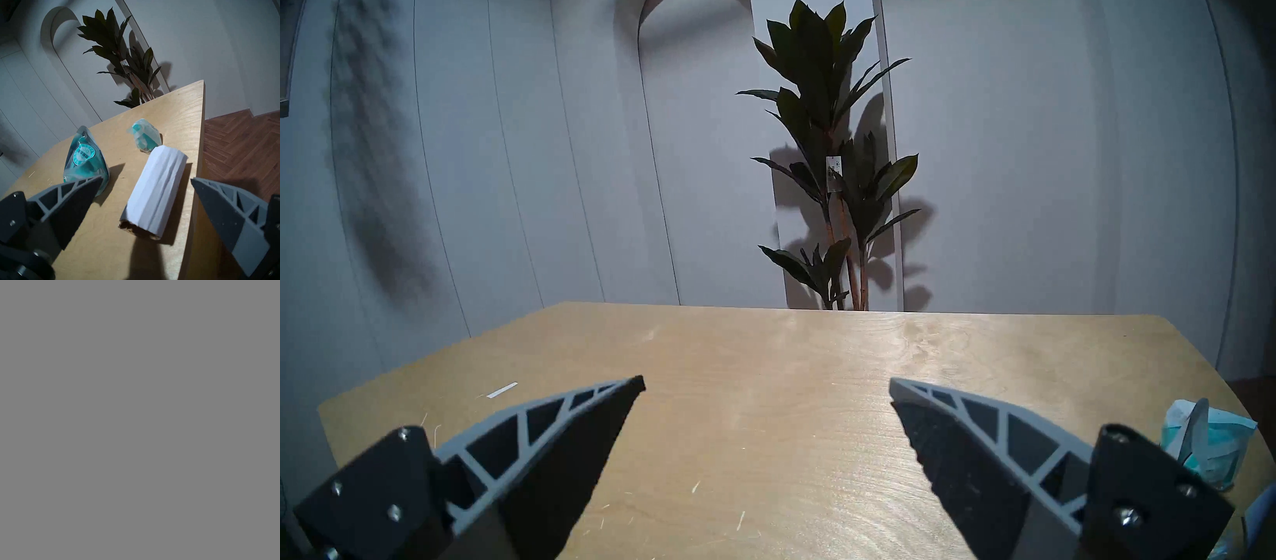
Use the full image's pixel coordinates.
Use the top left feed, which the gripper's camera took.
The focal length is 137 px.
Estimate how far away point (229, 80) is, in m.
1.332
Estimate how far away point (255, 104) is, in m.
1.211
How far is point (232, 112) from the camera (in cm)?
151.8
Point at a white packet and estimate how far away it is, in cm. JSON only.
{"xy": [155, 193], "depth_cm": 12.6}
